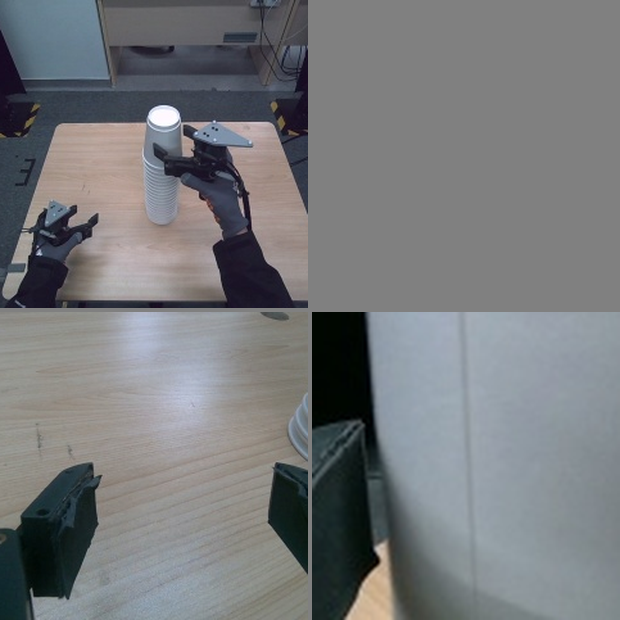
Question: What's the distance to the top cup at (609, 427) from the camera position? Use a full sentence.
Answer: In this image, the depth of the top cup at (609, 427) is roughly 8 cm.

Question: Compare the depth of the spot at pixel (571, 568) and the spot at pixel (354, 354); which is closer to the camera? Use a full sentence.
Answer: Depth-wise, of the spot at pixel (571, 568) and the spot at pixel (354, 354), the nearer is the spot at pixel (571, 568).

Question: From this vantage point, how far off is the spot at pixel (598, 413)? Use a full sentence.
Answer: The range from the camera to the spot at pixel (598, 413) is 8 cm.

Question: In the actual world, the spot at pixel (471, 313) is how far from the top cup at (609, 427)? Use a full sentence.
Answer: A string stretched from the spot at pixel (471, 313) to the top cup at (609, 427) would measure 2 cm.

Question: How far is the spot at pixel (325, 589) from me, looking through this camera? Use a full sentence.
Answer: From where the picture was taken, the spot at pixel (325, 589) is about 9 cm away.

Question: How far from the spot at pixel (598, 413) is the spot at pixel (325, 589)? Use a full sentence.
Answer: In the real scene, the spot at pixel (325, 589) and the spot at pixel (598, 413) are separated by 4 cm, point to point.

